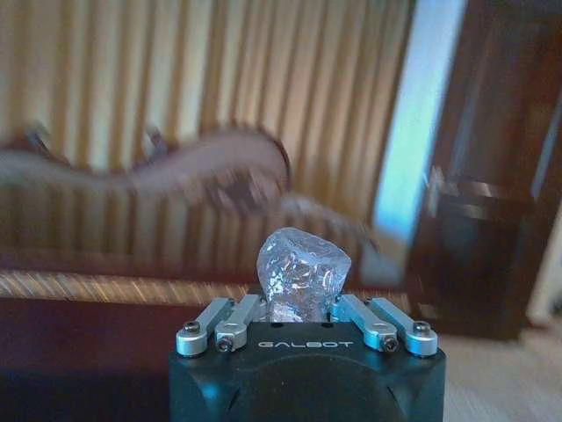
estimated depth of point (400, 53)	2.7 m
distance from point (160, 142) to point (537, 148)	2.1 m
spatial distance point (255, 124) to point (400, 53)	1.3 m
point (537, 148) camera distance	1.9 m
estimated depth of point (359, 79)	2.7 m
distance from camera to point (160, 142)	1.9 m
